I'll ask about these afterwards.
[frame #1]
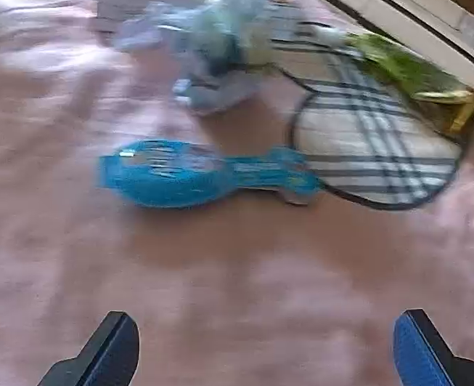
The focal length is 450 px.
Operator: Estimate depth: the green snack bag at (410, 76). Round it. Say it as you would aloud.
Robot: Thirty centimetres.
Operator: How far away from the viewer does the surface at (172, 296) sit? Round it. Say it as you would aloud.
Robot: Seventeen centimetres.
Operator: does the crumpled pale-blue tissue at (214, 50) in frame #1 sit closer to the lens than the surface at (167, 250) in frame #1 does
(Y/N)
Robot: N.
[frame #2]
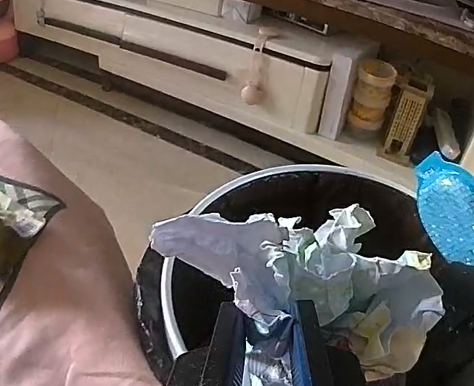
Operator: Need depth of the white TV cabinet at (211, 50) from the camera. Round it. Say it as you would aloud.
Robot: One hundred seven centimetres.
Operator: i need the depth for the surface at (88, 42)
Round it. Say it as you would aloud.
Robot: One hundred twenty-six centimetres.
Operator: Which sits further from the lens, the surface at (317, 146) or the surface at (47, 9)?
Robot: The surface at (47, 9).
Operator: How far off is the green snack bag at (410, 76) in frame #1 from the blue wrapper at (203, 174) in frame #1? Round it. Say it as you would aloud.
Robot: Nineteen centimetres.
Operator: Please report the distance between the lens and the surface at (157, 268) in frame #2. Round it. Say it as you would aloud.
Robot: Twenty-five centimetres.
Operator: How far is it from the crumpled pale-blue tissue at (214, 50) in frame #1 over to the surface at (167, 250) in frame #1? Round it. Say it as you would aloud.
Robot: Ten centimetres.
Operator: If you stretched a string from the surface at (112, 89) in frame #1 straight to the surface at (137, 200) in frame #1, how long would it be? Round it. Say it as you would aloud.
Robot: Nine centimetres.
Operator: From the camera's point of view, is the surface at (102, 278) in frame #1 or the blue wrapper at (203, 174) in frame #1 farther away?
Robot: The blue wrapper at (203, 174) in frame #1.
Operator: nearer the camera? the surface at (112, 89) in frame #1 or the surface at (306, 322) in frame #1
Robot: The surface at (306, 322) in frame #1.
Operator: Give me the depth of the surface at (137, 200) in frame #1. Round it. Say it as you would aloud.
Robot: Nineteen centimetres.
